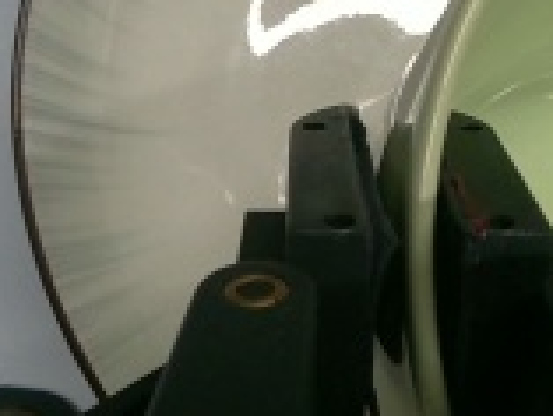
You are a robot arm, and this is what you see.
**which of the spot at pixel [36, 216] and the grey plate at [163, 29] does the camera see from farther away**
the grey plate at [163, 29]

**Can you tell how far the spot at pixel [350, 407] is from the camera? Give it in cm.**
8.0 cm

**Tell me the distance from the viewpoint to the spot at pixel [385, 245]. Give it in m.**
0.081 m

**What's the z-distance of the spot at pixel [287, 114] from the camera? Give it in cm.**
14.9 cm

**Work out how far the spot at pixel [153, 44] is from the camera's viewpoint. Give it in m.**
0.139 m

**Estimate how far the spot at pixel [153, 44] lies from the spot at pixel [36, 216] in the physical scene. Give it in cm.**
4.1 cm

